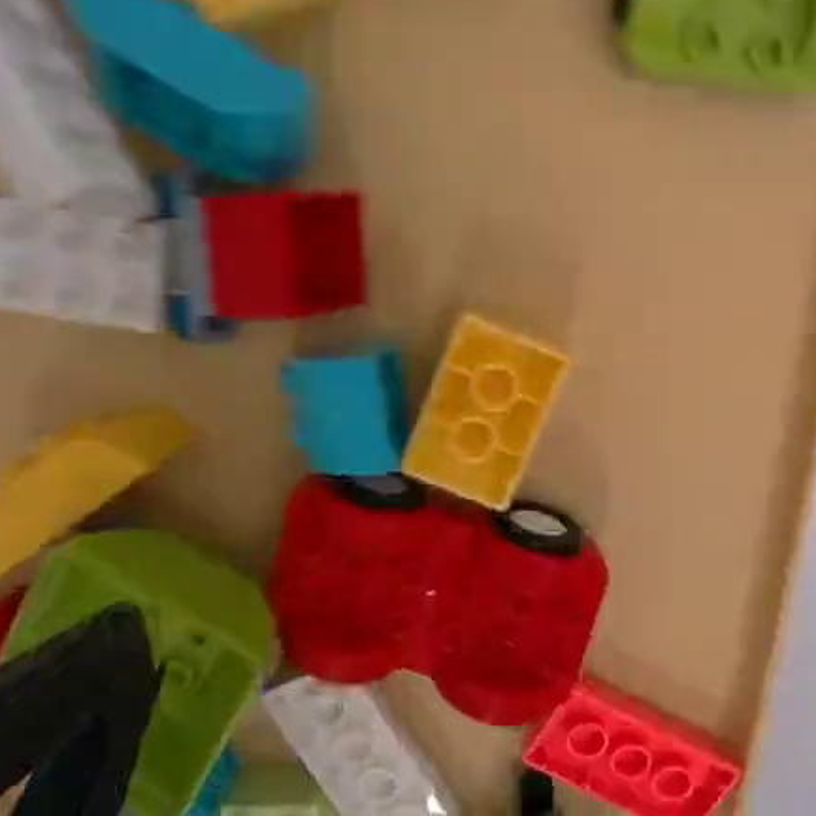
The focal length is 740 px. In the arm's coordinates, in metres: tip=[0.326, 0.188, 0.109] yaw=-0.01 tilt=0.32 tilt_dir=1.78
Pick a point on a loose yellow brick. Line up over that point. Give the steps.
Loose yellow brick: pixel (487, 413)
Going straight down, the gripper lands at: (539, 439)
Gap right in the picture ≈ -0.014 m
Gap up in the picture ≈ 0.008 m
Picture right, in the arm's axes = (cos(yaw), sin(yaw)) = (cos(-0.01), sin(-0.01)) = (1.000, -0.010)
Picture up, in the arm's axes = (-sin(yaw), cos(yaw)) = (0.010, 1.000)
Move = gap right · picture right + gap up · picture up = -0.014 · (1.000, -0.010) + 0.008 · (0.010, 1.000) = (-0.014, 0.008) m
Goal = tip + move = (0.326, 0.188) + (-0.014, 0.008) = (0.312, 0.196) m
Distance to move = √((-0.014)² + 0.008²) = 0.016 m
Already lined up (within 0.02 m)? 0.016 < 0.02, so yes
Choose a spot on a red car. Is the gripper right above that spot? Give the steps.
Red car: pixel (440, 602)
Going straight down, the gripper lands at: (539, 439)
Gap right in the picture ≈ -0.029 m
Gap up in the picture ≈ -0.048 m
Picture right, in the arm's axes = (cos(yaw), sin(yaw)) = (cos(-0.01), sin(-0.01)) = (1.000, -0.010)
Picture up, in the arm's axes = (-sin(yaw), cos(yaw)) = (0.010, 1.000)
Move = gap right · picture right + gap up · picture up = -0.029 · (1.000, -0.010) + (-0.048) · (0.010, 1.000) = (-0.029, -0.048) m
Goal = tip + move = (0.326, 0.188) + (-0.029, -0.048) = (0.297, 0.140) m
Distance to move = √((-0.029)² + (-0.048)²) = 0.056 m
Lined up (within 0.02 m)? 0.056 ≥ 0.02, so no
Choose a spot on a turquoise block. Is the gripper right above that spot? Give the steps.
Turquoise block: pixel (347, 413)
Going straight down, the gripper lands at: (539, 439)
Gap right in the picture ≈ -0.052 m
Gap up in the picture ≈ 0.008 m
Picture right, in the arm's axes = (cos(yaw), sin(yaw)) = (cos(-0.01), sin(-0.01)) = (1.000, -0.010)
Picture up, in the arm's axes = (-sin(yaw), cos(yaw)) = (0.010, 1.000)
Move = gap right · picture right + gap up · picture up = -0.052 · (1.000, -0.010) + 0.008 · (0.010, 1.000) = (-0.052, 0.009) m
Goal = tip + move = (0.326, 0.188) + (-0.052, 0.009) = (0.274, 0.197) m
Distance to move = √((-0.052)² + 0.009²) = 0.053 m
Lined up (within 0.02 m)? 0.053 ≥ 0.02, so no
